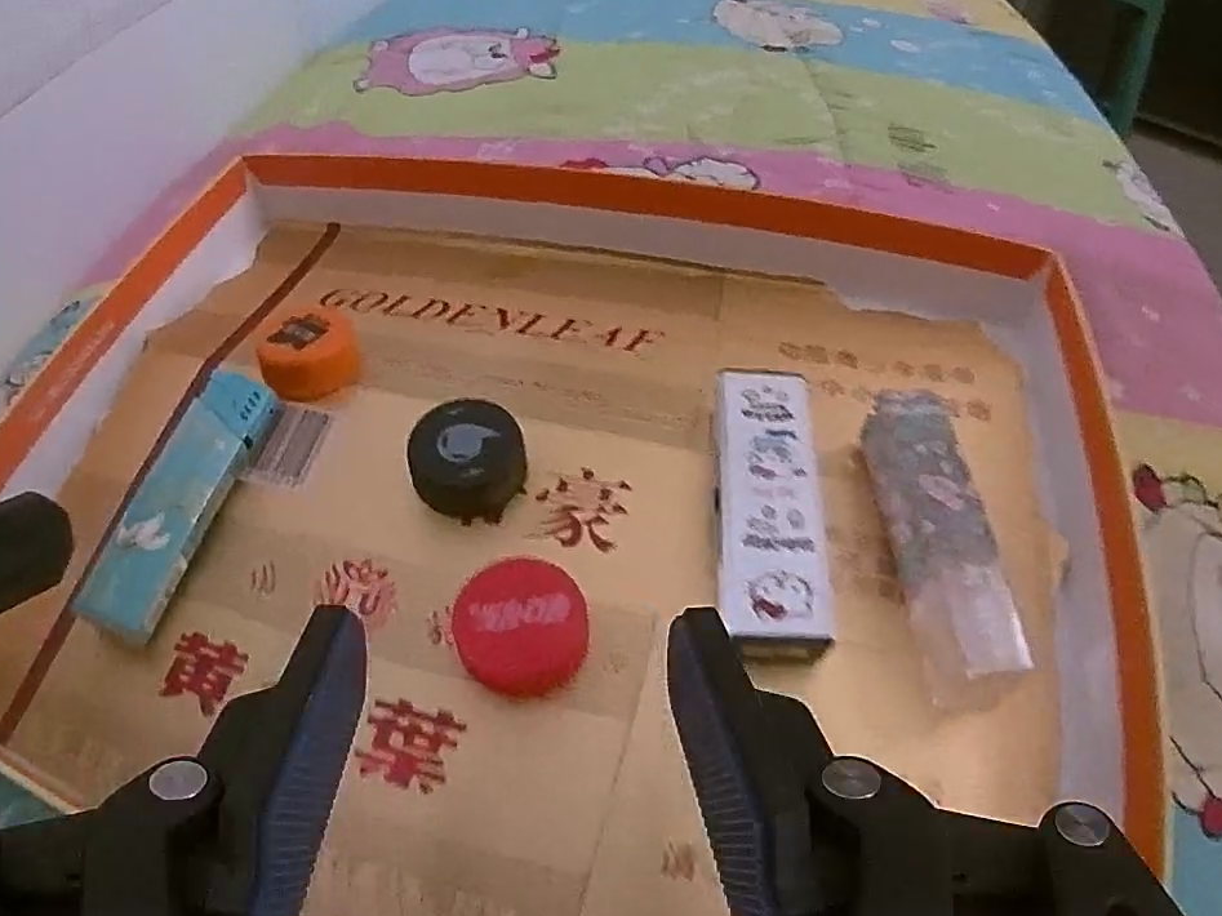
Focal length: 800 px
**What's the grasp width for the red cap? Answer in cm.**
2.9cm

**Quick one: depth of the red cap? Answer in cm.**
16.5cm

